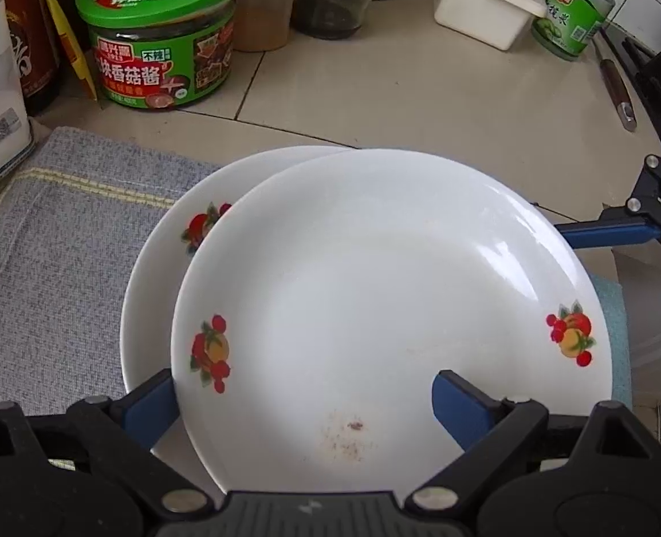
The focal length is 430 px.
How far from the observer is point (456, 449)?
0.477 ft

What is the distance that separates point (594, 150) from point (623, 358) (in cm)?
20.7

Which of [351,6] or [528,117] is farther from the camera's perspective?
[528,117]

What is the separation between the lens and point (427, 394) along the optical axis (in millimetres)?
159

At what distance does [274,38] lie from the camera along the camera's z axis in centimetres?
28.6

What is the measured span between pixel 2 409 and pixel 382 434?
0.125 metres

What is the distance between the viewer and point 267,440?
13.9cm

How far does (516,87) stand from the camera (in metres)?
0.351

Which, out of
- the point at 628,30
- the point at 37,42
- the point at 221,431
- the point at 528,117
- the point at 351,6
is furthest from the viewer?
the point at 628,30

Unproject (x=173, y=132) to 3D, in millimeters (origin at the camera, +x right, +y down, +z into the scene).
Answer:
(-96, -85, 242)

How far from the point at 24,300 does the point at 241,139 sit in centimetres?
15.7

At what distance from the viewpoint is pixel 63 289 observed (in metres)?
0.184

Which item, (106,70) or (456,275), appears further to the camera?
(106,70)

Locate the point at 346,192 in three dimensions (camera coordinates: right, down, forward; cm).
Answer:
(0.6, -3.0, 16.6)

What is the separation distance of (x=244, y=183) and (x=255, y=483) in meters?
0.126

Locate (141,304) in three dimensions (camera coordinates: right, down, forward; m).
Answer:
(-0.071, 0.013, 0.149)

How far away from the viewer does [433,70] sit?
32.8 centimetres

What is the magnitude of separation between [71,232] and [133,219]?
0.036m

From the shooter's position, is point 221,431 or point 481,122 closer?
point 221,431

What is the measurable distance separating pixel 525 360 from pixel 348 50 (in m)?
0.270

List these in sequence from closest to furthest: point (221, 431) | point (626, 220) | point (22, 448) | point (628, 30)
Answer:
point (22, 448), point (221, 431), point (626, 220), point (628, 30)

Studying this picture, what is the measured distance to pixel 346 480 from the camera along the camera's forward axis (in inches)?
5.46

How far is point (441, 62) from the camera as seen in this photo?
13.27 inches
